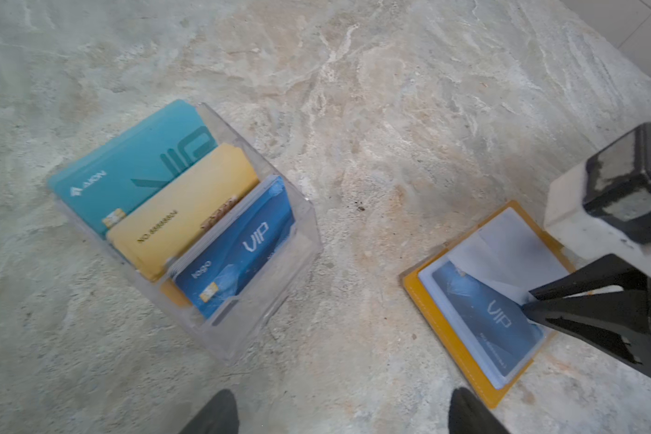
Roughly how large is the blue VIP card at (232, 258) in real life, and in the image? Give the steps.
Real size ≈ 8.5 cm
Opposite edges: (190, 300), (289, 204)
Size in pixels = √((289 − 190)² + (300 − 204)²) = 138 px
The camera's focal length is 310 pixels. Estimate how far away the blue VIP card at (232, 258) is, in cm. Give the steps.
Distance = focal length × real size / size in pixels = 310 × 8.5 / 138 = 19.1 cm
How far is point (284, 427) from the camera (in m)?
0.196
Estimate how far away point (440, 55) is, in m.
0.420
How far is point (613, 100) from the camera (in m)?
0.462
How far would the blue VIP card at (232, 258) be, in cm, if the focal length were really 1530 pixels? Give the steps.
Distance = focal length × real size / size in pixels = 1530 × 8.5 / 138 = 94.2 cm
